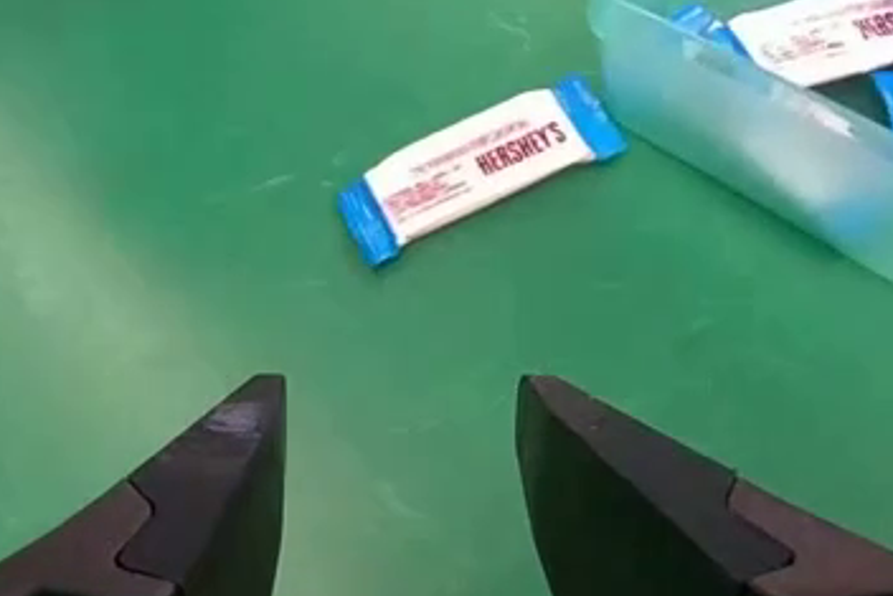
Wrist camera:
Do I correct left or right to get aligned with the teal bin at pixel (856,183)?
right
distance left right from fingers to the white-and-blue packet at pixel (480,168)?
right: 1.3 in
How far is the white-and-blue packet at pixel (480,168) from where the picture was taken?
~10.8 in
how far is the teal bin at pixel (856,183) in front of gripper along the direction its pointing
~4.6 in
